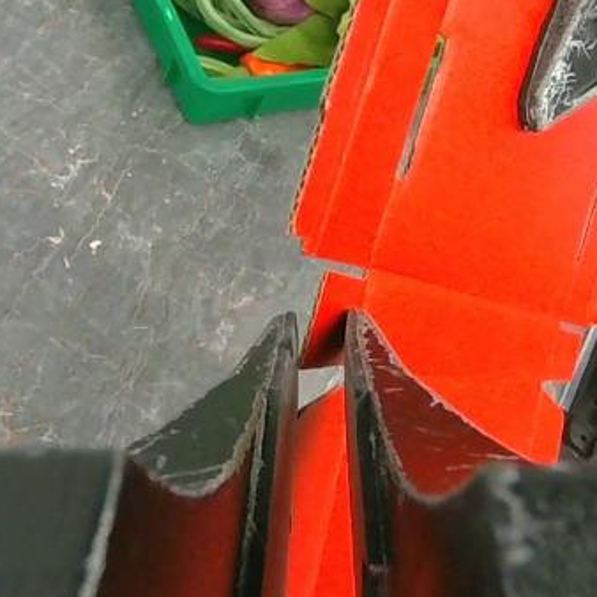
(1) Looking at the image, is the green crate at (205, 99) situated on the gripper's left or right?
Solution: left
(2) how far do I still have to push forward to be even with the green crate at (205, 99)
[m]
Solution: 0.327
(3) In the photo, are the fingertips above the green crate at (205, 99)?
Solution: no
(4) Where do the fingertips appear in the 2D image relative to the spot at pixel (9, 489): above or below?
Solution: above
